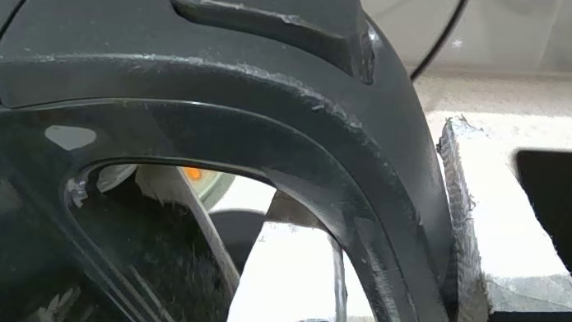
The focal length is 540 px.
Now find how far pixel <441, 43> is from pixel <238, 211>. [mm] No need to be exact.
252 mm
Now find how far pixel <513, 60> is from pixel <383, 2>. [mm] No need to be exact.
145 mm
Now find how far pixel <539, 185> is from pixel <417, 32>. [mm] No need to be exact.
188 mm
Does pixel <441, 43> sit beyond the 400 mm mark from the camera?
yep
